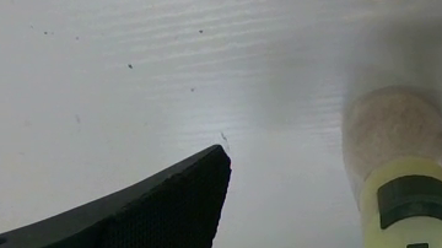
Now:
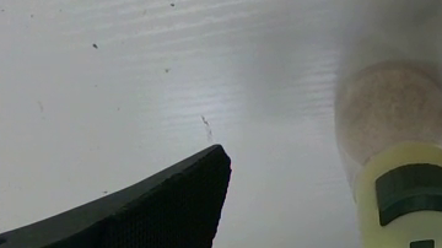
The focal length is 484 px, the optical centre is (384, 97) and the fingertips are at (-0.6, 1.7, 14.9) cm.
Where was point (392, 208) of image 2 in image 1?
[391, 213]
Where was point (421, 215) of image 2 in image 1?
[417, 220]
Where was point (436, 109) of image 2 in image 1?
[434, 131]
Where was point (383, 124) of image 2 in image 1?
[386, 143]
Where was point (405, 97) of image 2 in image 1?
[406, 119]
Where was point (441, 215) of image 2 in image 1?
[435, 221]
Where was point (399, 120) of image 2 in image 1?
[400, 140]
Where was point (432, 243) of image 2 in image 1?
[427, 246]
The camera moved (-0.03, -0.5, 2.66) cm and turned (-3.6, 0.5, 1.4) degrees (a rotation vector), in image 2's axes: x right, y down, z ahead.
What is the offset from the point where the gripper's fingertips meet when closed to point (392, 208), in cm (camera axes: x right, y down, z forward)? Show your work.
Same point in image 1: (391, 213)
Lens distortion: small
With the camera's turn undone = (391, 213) rotated by (3.6, -0.5, -1.4) degrees = (389, 181)
Disparity in y = 181 - 208 = -27 px
Pixels from centre = 181 - 97 = 84 px
Depth = (focal length * move down - pixels from centre * move ahead) / disparity = (484 * (-0.5) - 84 * 2.66) / (-27) = (-242 - 223.44) / (-27) = -465.44 / (-27) = 17.2 cm
Right of the camera = (x - centre x) * depth / focal length = (392 - 384) * 17.2 / 484 = 0.3 cm
Down from the camera = (y - centre y) * depth / focal length = (208 - 97) * 17.2 / 484 = 3.9 cm
Offset = (right, down, depth) - fingertips = (0.3, 3.9, 17.2) - (-0.6, 1.7, 14.9) = (0.9, 2.2, 2.3) cm
Between the fingers? no
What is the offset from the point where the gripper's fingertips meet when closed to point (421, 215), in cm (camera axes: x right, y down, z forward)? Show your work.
Same point in image 1: (417, 220)
Lens distortion: small
With the camera's turn undone = (417, 220) rotated by (3.6, -0.5, -1.4) degrees = (415, 187)
Disparity in y = 187 - 215 = -28 px
Pixels from centre = 187 - 97 = 90 px
Depth = (focal length * move down - pixels from centre * move ahead) / disparity = (484 * (-0.5) - 90 * 2.66) / (-28) = (-242 - 239.4) / (-28) = -481.4 / (-28) = 17.2 cm
Right of the camera = (x - centre x) * depth / focal length = (421 - 384) * 17.2 / 484 = 1.3 cm
Down from the camera = (y - centre y) * depth / focal length = (215 - 97) * 17.2 / 484 = 4.2 cm
Offset = (right, down, depth) - fingertips = (1.3, 4.2, 17.2) - (-0.6, 1.7, 14.9) = (1.9, 2.5, 2.3) cm
Between the fingers? no
